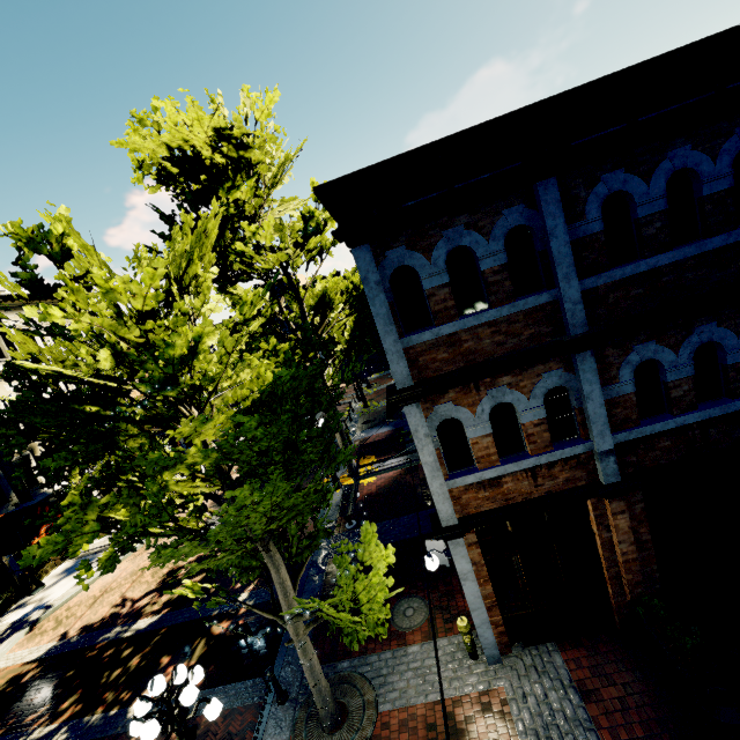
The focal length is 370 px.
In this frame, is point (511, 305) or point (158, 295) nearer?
point (158, 295)

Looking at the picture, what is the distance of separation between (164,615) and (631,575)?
556 inches

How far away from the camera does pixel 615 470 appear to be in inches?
260

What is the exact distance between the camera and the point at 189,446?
105 ft

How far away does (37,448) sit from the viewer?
19641mm

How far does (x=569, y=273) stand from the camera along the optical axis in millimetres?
5922

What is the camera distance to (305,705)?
8.09m

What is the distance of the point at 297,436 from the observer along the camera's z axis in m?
5.27

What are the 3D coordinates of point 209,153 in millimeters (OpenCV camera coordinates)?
(-5214, -7059, 12047)

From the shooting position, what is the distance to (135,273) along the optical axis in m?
5.14

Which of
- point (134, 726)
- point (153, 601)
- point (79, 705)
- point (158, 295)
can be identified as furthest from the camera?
point (153, 601)

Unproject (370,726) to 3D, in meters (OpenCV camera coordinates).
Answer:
(0.01, 7.03, 7.29)

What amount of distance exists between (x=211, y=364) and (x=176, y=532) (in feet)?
10.9

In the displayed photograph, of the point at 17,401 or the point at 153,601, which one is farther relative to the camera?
the point at 153,601

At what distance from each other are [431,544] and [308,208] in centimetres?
1307

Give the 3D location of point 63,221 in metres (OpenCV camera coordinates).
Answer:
(-4.15, -2.01, 5.00)

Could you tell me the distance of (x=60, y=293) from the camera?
4.14 meters

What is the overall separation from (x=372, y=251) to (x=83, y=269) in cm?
457

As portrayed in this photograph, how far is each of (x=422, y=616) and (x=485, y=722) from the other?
2.59m

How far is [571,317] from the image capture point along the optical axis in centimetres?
607

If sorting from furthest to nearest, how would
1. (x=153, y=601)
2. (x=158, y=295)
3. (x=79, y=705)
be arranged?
(x=153, y=601), (x=79, y=705), (x=158, y=295)

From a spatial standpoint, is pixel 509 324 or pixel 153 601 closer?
pixel 509 324

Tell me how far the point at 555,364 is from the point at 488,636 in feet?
18.6
